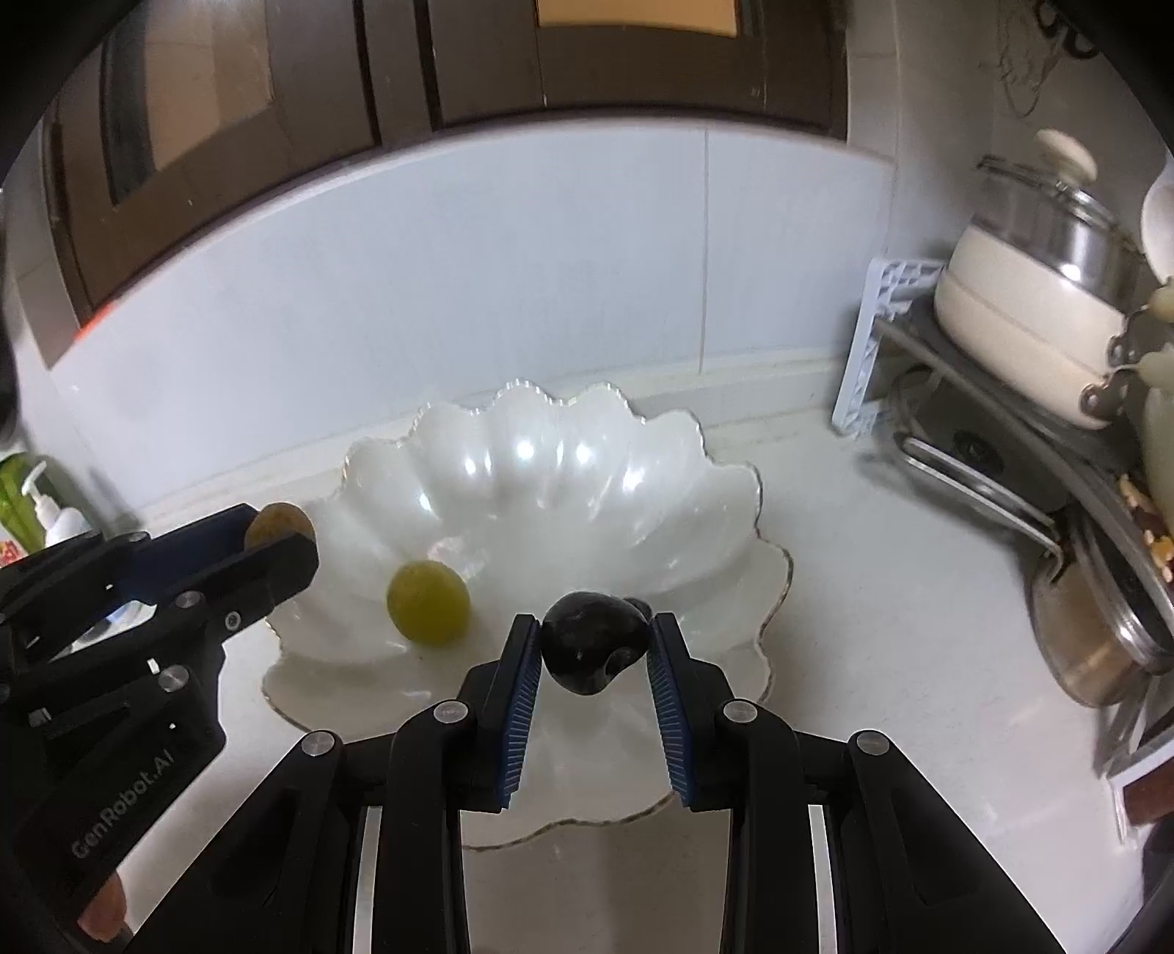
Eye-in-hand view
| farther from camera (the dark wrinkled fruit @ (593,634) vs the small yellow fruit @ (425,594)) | the small yellow fruit |
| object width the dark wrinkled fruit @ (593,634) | 2.8 cm |
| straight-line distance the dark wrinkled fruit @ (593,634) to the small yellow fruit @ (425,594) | 14.7 cm |
